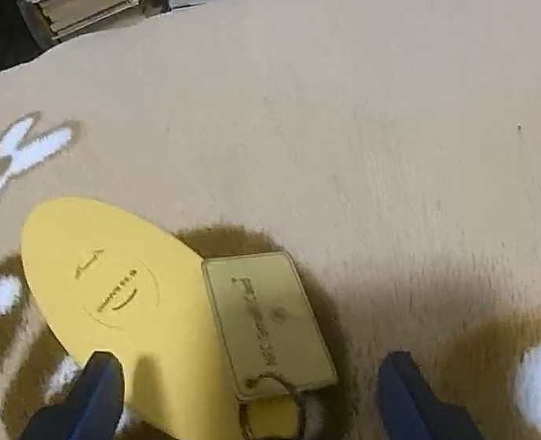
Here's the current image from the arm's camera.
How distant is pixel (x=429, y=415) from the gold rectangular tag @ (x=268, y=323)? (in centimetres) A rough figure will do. approx 6 centimetres
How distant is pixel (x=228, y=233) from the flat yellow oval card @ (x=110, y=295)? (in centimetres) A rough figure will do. approx 5 centimetres
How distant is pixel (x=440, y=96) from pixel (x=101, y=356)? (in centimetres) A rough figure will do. approx 16 centimetres
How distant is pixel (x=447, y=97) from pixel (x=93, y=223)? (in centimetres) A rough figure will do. approx 15 centimetres
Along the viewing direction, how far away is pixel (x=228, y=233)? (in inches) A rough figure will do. Roughly 7 inches from the viewpoint.
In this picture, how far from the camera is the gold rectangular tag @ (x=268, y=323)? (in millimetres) That's 142 millimetres.
